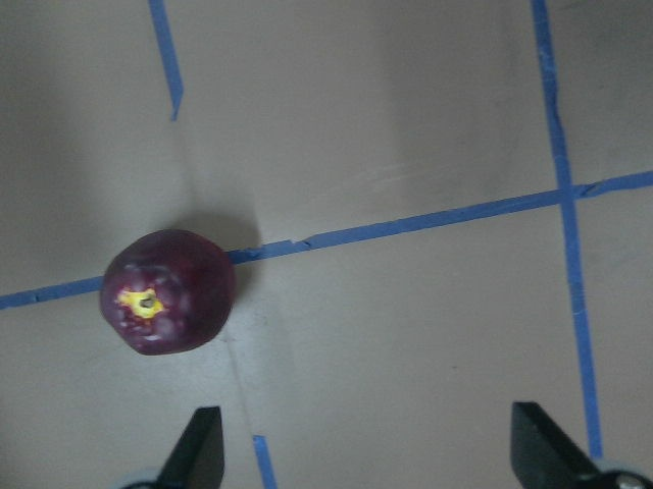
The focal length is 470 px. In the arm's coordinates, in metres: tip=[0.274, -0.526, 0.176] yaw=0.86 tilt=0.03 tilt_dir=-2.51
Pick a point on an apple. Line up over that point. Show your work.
Apple: pixel (168, 285)
Spot straight below the gripper: (354, 300)
Error right in the image ≈ -0.105 m
Error up in the image ≈ 0.026 m
Image right, in the arm's axes = (cos(yaw), sin(yaw)) = (cos(0.86), sin(0.86)) = (0.652, 0.758)
Image up, in the arm's axes = (-sin(yaw), cos(yaw)) = (-0.758, 0.652)
Move = error right × image right + error up × image up = -0.105 × (0.652, 0.758) + 0.026 × (-0.758, 0.652) = (-0.088, -0.063) m
Goal = tip + move = (0.274, -0.526) + (-0.088, -0.063) = (0.186, -0.589) m
Length of the move = √((-0.088)² + (-0.063)²) = 0.108 m
Already lined up (within 0.02 m)? 0.108 ≥ 0.02, so no
